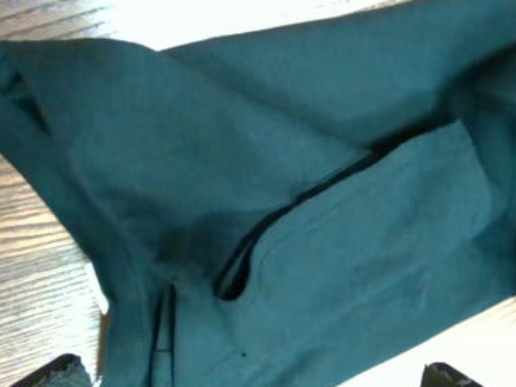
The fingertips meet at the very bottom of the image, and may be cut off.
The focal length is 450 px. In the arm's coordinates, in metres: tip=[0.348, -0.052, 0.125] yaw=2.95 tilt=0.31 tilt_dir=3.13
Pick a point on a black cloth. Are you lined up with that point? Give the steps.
Black cloth: pixel (316, 182)
Where the gripper would land: (171, 188)
Error right in the picture: about 0.073 m
Error up in the picture: about -0.004 m
Picture right, in the arm's axes = (cos(yaw), sin(yaw)) = (cos(2.95), sin(2.95)) = (-0.982, 0.190)
Picture up, in the arm's axes = (-sin(yaw), cos(yaw)) = (-0.190, -0.982)
Move = error right * picture right + error up * picture up = 0.073 * (-0.982, 0.190) + (-0.004) * (-0.190, -0.982) = (-0.071, 0.018) m
New position = tip + move = (0.348, -0.052) + (-0.071, 0.018) = (0.277, -0.034) m
Distance to move = sqrt((-0.071)^2 + 0.018^2) = 0.073 m
Lined up (within 0.02 m)? 0.073 >= 0.02, so no
